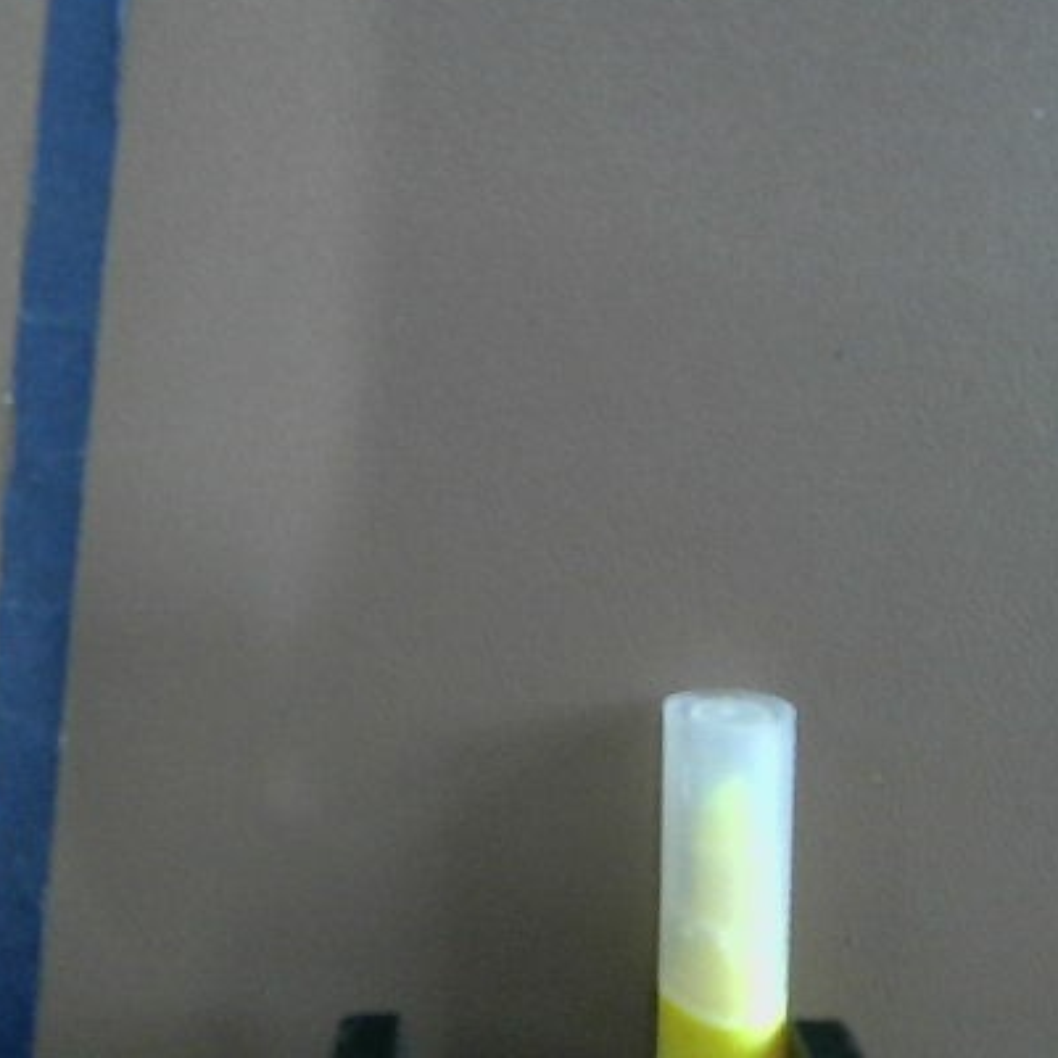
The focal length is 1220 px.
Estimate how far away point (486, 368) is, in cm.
15.3
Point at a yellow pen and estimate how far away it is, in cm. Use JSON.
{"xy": [726, 848], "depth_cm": 14.7}
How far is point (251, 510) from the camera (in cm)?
15.4
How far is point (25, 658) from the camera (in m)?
0.15
